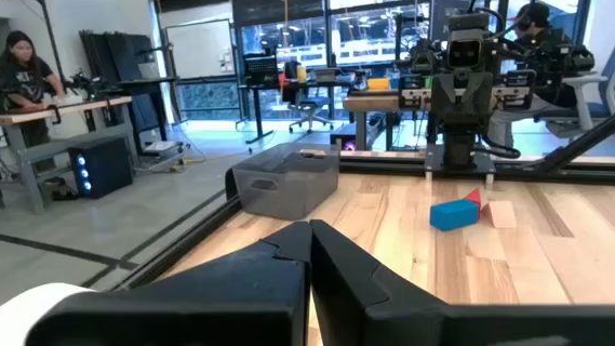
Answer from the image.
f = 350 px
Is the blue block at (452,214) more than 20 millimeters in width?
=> Yes
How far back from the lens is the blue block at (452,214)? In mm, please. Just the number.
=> 502
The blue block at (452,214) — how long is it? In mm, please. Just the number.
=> 74
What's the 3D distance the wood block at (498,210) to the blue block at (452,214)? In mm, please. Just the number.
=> 95
